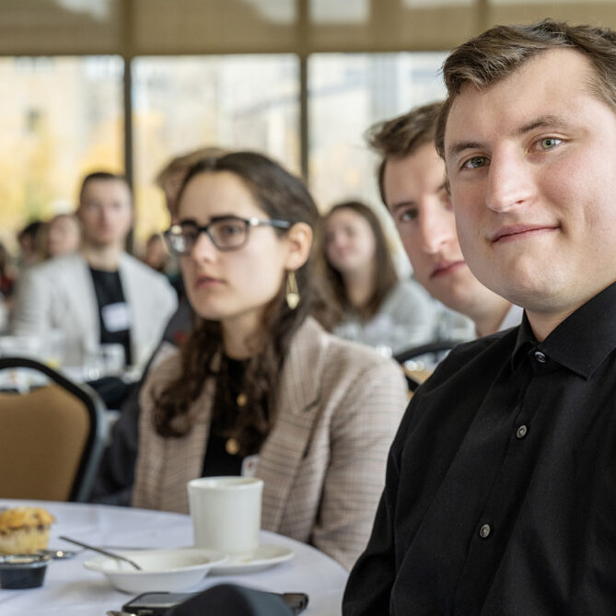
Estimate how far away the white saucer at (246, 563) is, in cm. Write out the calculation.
Edges: (211, 575), (288, 547)
Physical span parallel to the image plane ~ 9.1 cm
Span in pixels = sqrt((288 - 211)**2 + (575 - 547)**2) = 82 px
Focal length ~ 1880 px
Depth = focal length * physical span / span in pixels = 1880 * 9.1 / 82 = 208.6 cm
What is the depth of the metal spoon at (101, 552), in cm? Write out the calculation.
Edges: (59, 535), (142, 567)
Physical span parallel to the image plane ~ 9.8 cm
Span in pixels = sqrt((142 - 59)**2 + (567 - 535)**2) = 89 px
Depth = focal length * physical span / span in pixels = 1880 * 9.8 / 89 = 207.0 cm
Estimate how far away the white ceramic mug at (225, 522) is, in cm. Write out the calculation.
Edges: (228, 476), (228, 557)
Physical span parallel to the image plane ~ 9.1 cm
Span in pixels = 557 - 476 = 81 px
Depth = focal length * physical span / span in pixels = 1880 * 9.1 / 81 = 211.2 cm
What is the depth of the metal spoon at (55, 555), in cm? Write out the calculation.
Edges: (39, 554), (77, 553)
Physical span parallel to the image plane ~ 4.4 cm
Span in pixels = sqrt((77 - 39)**2 + (554 - 553)**2) = 38 px
Depth = focal length * physical span / span in pixels = 1880 * 4.4 / 38 = 217.7 cm
